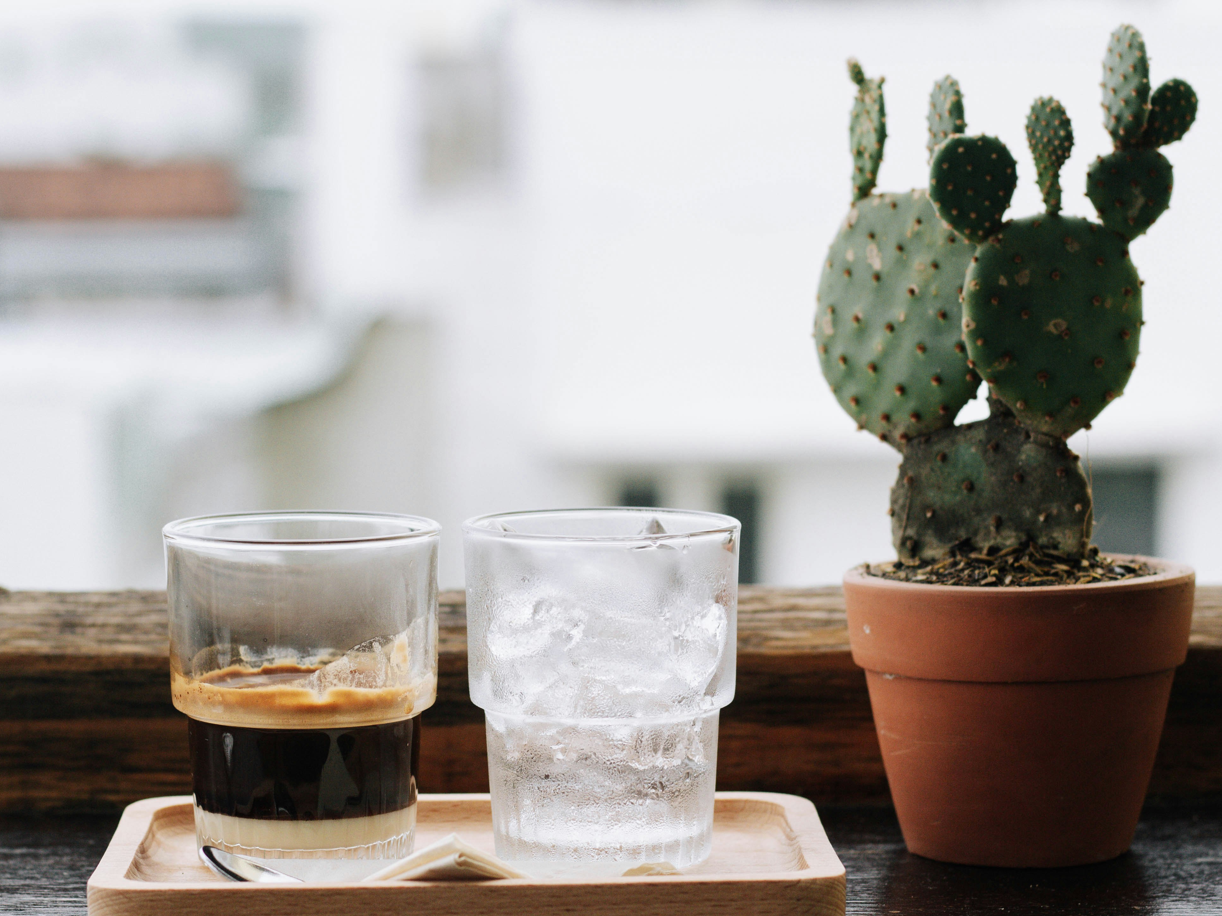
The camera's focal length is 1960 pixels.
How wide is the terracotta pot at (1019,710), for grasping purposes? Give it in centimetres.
Measured across, the terracotta pot at (1019,710) comes to 9.1 centimetres.
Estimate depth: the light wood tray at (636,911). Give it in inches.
The distance between the lens and the light wood tray at (636,911) is 21.2 inches.
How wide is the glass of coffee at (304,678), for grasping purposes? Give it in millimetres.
The breadth of the glass of coffee at (304,678) is about 76 millimetres.
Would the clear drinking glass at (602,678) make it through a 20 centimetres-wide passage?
yes
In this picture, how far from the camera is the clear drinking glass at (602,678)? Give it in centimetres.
The clear drinking glass at (602,678) appears at a camera distance of 57.0 centimetres.
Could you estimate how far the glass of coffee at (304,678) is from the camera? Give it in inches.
The distance from the camera to the glass of coffee at (304,678) is 22.6 inches.
